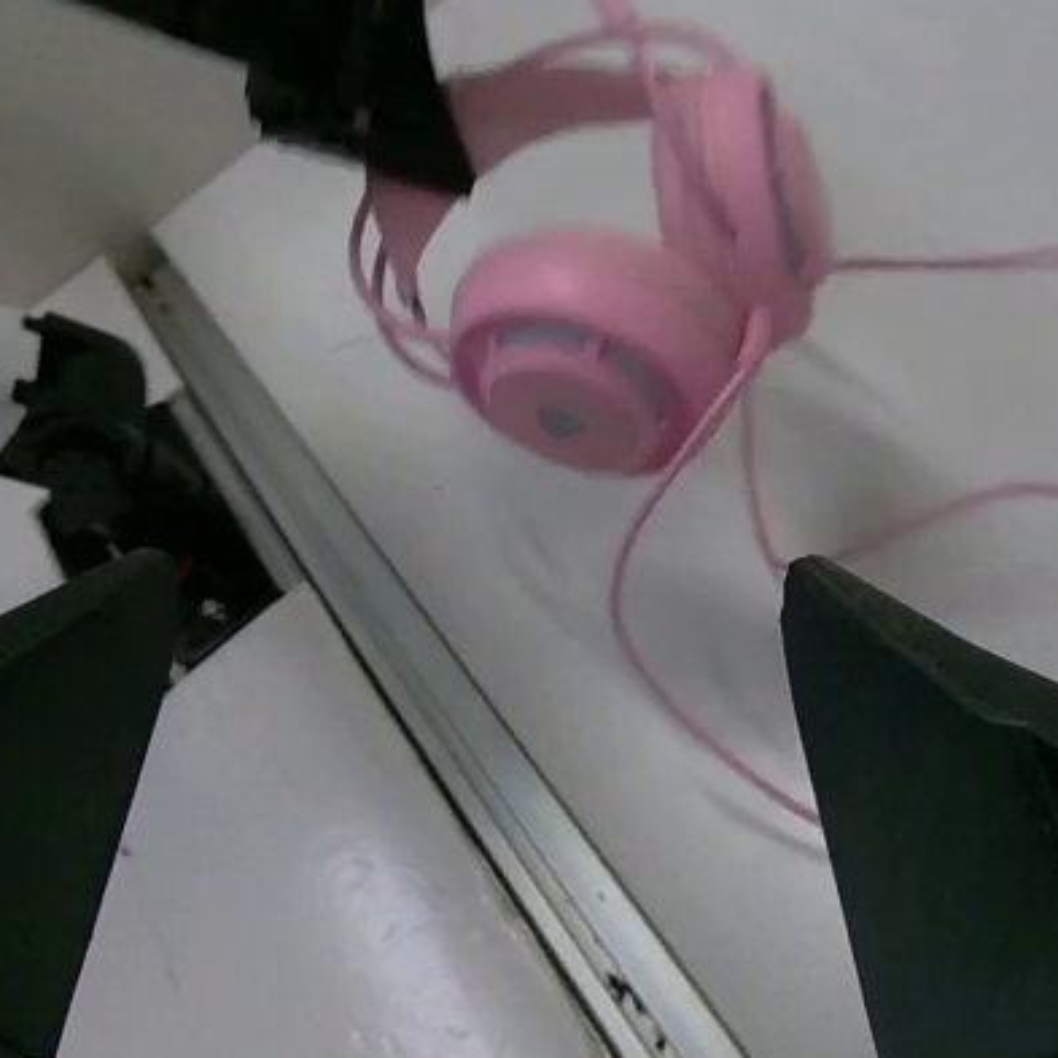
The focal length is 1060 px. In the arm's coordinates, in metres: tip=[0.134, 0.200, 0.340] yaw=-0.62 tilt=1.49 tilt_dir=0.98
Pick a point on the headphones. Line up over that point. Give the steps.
Headphones: at (596, 340)
Spot straight below the gripper: (828, 952)
Error right in the picture ≈ -0.018 m
Error up in the picture ≈ 0.151 m
Picture right, in the arm's axes = (cos(yaw), sin(yaw)) = (cos(-0.62), sin(-0.62)) = (0.814, -0.581)
Picture up, in the arm's axes = (-sin(yaw), cos(yaw)) = (0.581, 0.814)
Move = error right × picture right + error up × picture up = -0.018 × (0.814, -0.581) + 0.151 × (0.581, 0.814) = (0.073, 0.133) m
Goal = tip + move = (0.134, 0.200) + (0.073, 0.133) = (0.207, 0.333) m
Length of the move = √(0.073² + 0.133²) = 0.152 m
Lined up before moving (within 0.02 m)? 0.152 ≥ 0.02, so no
